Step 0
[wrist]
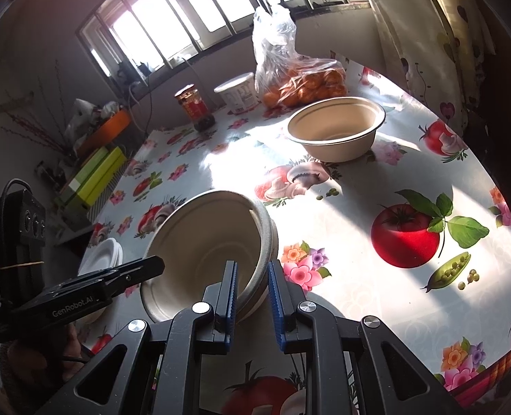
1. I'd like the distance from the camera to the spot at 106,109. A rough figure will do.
63 cm
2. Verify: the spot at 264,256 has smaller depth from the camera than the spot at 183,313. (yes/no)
no
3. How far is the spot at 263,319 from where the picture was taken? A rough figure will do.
16 cm
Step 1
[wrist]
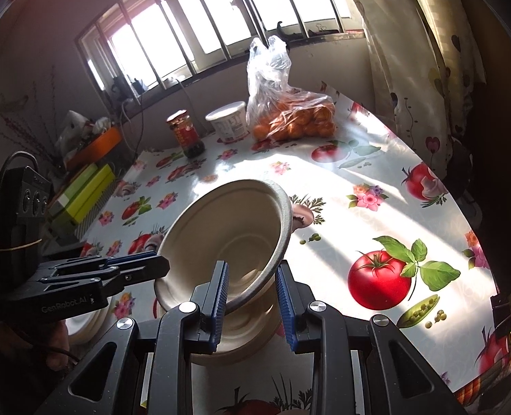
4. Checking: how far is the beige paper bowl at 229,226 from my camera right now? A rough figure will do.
20 cm
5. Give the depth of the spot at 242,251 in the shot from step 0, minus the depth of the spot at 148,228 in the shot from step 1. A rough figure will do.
-20 cm
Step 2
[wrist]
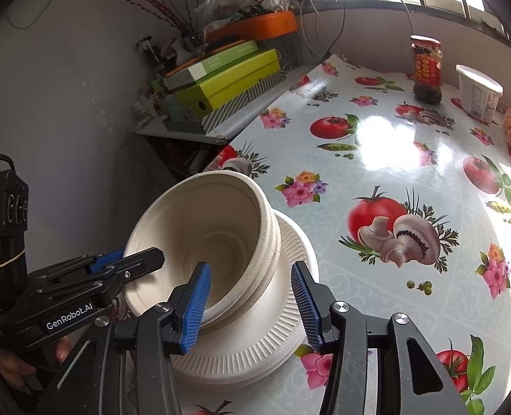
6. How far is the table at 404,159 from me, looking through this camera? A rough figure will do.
21 cm
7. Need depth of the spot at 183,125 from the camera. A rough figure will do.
48 cm
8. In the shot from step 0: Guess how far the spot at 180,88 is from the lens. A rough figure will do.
69 cm
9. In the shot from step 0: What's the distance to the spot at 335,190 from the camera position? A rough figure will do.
22 cm
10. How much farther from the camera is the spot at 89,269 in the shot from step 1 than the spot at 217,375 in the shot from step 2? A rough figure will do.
4 cm
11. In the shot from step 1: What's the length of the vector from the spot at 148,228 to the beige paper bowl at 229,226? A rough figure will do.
27 cm
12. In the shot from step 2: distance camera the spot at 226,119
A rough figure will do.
46 cm
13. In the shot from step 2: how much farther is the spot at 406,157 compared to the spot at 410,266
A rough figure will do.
7 cm
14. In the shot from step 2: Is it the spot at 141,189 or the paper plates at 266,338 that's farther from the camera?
the spot at 141,189
